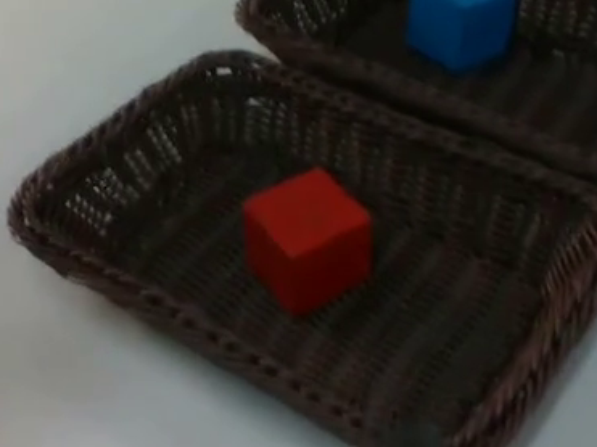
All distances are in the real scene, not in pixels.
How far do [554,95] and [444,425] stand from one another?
26.6 cm

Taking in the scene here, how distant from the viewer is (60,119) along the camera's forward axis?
667 mm

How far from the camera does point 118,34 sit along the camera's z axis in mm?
741

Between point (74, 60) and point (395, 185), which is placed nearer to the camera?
point (395, 185)

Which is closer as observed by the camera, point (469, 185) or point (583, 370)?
point (583, 370)

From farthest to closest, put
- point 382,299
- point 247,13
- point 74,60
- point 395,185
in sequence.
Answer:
1. point 74,60
2. point 247,13
3. point 395,185
4. point 382,299

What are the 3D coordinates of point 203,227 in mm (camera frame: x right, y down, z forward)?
(-55, 2, 565)

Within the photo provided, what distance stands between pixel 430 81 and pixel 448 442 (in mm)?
306

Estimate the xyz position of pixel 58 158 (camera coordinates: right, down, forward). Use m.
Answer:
(-0.131, -0.036, 0.542)

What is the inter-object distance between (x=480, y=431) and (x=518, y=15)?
0.364 metres

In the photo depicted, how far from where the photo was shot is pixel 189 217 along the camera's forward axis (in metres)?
0.571

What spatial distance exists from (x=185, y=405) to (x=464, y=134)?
211 millimetres

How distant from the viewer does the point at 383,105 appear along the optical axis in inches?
22.26

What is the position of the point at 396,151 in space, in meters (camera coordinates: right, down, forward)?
(0.055, -0.040, 0.549)

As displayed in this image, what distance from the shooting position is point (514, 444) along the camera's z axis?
465 millimetres

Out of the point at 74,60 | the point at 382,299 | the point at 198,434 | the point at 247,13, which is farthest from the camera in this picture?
the point at 74,60

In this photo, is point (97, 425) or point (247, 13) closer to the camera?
point (97, 425)

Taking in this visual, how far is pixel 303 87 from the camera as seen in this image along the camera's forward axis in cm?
57.7

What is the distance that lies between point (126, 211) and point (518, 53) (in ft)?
0.950

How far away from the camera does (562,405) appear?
479mm

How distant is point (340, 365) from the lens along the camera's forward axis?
486 mm

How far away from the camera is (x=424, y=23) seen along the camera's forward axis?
649 millimetres

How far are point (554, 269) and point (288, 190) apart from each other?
5.69 inches
